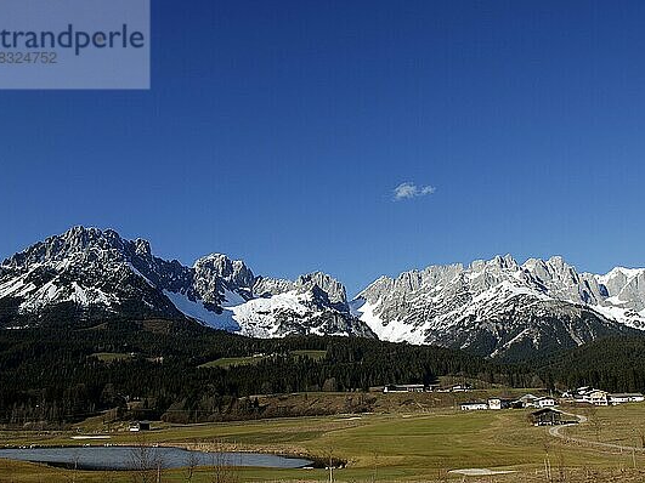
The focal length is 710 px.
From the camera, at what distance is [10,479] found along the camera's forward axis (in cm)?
7211

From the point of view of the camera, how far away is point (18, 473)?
7882cm

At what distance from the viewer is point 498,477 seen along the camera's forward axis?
197ft

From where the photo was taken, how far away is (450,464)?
7539 centimetres

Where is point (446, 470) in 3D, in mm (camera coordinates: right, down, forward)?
(12170, 22477, 69226)

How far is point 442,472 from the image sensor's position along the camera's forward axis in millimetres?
66549

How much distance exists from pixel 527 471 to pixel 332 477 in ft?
58.5

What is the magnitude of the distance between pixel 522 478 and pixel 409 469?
1749cm

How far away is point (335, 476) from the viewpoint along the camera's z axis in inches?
2706

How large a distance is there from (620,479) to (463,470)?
19834 millimetres

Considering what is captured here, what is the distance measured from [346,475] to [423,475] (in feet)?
27.1

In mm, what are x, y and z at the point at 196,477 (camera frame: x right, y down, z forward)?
(-12490, 23360, 70045)

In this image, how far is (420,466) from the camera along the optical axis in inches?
2931

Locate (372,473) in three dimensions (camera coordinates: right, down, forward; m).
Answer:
(4.90, 22.86, 69.38)

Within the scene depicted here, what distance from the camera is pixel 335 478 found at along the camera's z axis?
66.3 metres

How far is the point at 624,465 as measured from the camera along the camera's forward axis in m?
63.3

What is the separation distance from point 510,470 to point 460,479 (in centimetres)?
965

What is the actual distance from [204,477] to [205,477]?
0.64 feet
